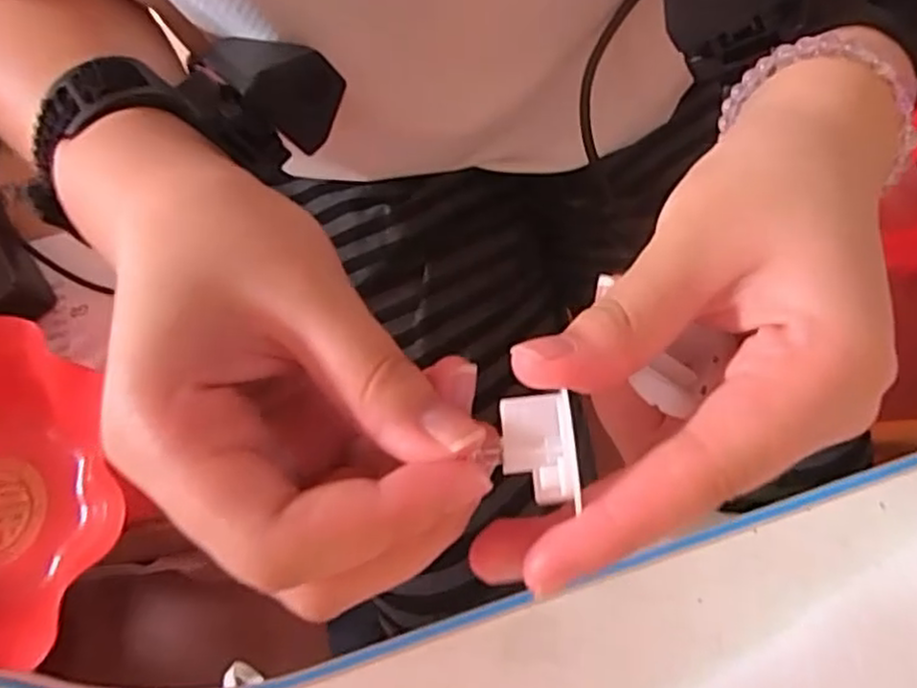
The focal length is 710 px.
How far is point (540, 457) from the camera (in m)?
0.142
